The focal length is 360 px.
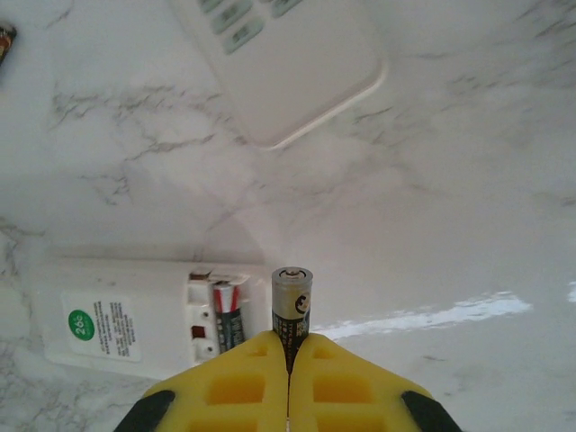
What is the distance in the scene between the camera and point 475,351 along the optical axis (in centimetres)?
13.5

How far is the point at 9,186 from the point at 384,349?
20.5 centimetres

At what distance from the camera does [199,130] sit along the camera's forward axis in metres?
0.15

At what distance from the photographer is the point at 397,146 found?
12.9 cm

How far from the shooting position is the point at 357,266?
142 millimetres

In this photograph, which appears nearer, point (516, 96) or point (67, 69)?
point (516, 96)

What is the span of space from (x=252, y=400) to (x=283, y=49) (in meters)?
0.10

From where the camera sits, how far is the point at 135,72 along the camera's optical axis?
15.3 cm

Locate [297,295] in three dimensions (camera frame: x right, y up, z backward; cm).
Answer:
(0.2, -1.8, -8.4)

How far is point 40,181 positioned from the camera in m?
0.18

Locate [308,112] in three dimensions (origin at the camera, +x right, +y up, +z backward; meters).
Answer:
(0.007, 0.036, -0.120)

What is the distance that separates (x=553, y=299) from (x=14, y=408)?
29.4 centimetres

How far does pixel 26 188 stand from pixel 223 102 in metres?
0.12

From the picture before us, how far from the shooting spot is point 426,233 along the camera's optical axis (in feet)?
0.43

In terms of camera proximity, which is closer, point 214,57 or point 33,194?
point 214,57

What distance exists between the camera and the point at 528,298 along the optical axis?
12.6 centimetres

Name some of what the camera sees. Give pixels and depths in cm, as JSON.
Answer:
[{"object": "remote", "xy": [126, 317], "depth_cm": 15.5}]

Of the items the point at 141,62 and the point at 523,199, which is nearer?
the point at 523,199
